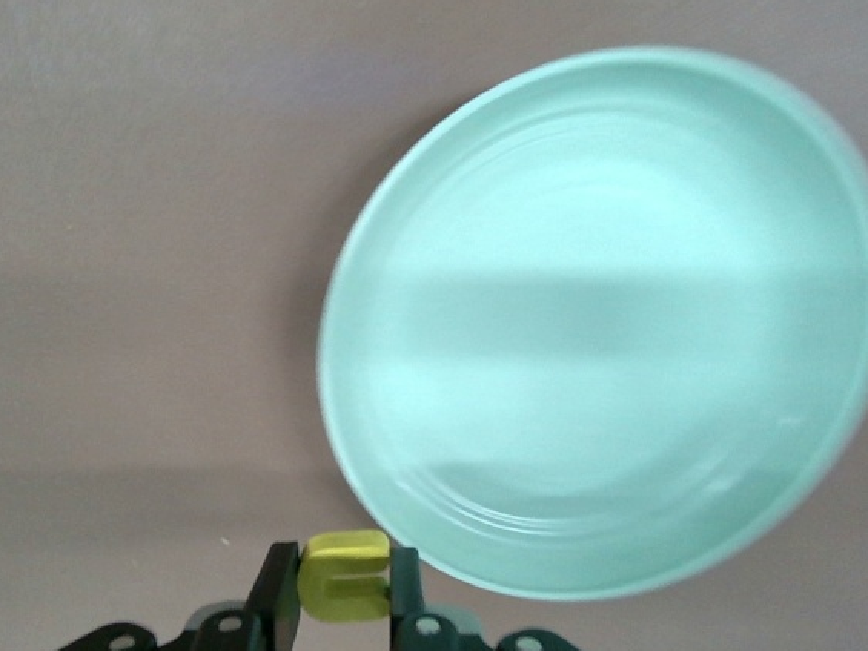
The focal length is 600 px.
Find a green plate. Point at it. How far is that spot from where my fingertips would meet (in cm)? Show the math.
Where the fingertips would meet: pixel (347, 581), depth ≈ 16.4 cm
Green plate: pixel (596, 318), depth ≈ 22.5 cm
Forward = object depth − fingertip depth = 22.5 − 16.4 = 6.1 cm
Right of the fingertips ≈ 9.0 cm
Down from the fingertips ≈ -7.7 cm
Straight-line distance = √(forward² + right² + down²) = √(6.1² + 9.0² + (-7.7)²) = 13.3 cm
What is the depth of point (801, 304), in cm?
21.8
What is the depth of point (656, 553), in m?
0.244
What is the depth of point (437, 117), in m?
0.202
